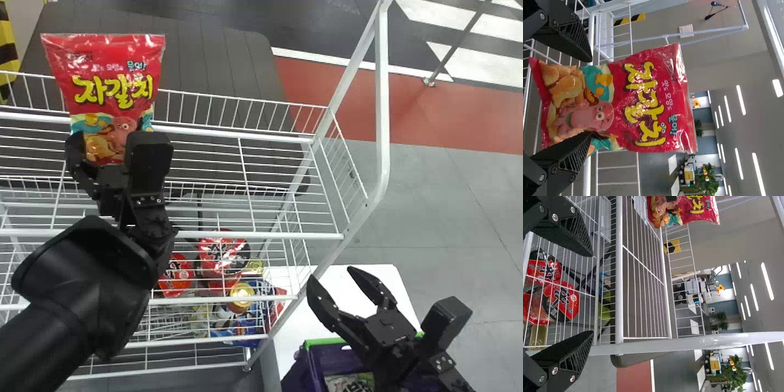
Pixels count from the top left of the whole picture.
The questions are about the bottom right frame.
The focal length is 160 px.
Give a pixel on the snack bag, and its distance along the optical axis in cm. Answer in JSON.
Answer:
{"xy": [696, 211], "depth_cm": 47.4}

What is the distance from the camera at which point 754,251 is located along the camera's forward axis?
189.0 cm

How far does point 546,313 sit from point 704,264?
1977mm

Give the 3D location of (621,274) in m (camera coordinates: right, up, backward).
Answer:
(-0.059, 0.033, -0.277)

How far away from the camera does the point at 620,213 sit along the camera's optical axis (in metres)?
0.309

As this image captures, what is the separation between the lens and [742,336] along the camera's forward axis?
0.649ft

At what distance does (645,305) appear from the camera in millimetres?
356

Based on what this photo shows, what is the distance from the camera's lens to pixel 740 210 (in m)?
1.505

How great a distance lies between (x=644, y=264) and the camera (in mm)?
394

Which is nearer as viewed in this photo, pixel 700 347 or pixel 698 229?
pixel 700 347

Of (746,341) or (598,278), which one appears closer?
(746,341)

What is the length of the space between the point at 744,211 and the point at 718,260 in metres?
0.674

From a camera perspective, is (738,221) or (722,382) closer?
(738,221)

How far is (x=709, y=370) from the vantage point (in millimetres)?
7264

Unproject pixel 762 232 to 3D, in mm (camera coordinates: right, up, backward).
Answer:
(1048, 593, -1555)

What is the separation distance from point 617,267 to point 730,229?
1.545 metres

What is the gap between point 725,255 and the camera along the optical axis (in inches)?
76.95

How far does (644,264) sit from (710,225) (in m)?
1.460
